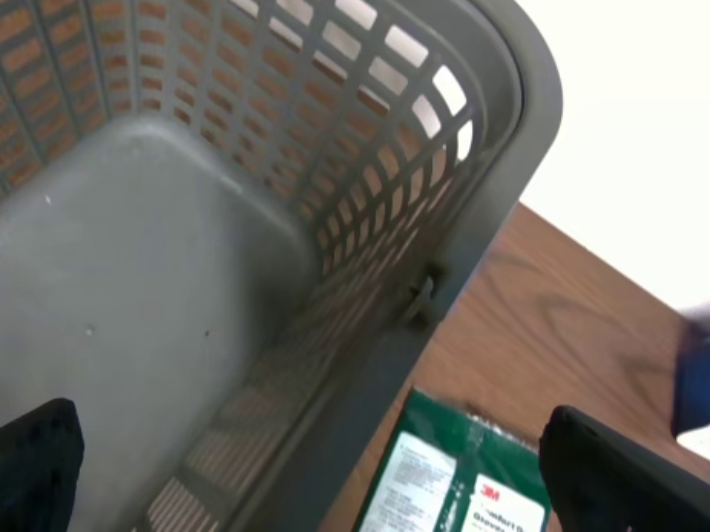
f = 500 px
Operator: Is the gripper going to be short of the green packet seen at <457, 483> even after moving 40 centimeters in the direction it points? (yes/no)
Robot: no
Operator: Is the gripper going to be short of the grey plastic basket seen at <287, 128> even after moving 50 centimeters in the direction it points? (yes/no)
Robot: no
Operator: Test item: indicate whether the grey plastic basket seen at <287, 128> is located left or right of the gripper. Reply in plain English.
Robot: In this image, the grey plastic basket seen at <287, 128> sits on the gripper's left.
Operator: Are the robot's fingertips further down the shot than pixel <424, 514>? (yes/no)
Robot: No.
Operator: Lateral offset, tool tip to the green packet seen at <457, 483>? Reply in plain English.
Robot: The lateral move that lines the hand up with the green packet seen at <457, 483> is 11.7 centimeters to the right.
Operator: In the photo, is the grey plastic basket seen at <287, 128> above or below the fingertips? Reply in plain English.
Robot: In the photo, the grey plastic basket seen at <287, 128> is above the fingertips.
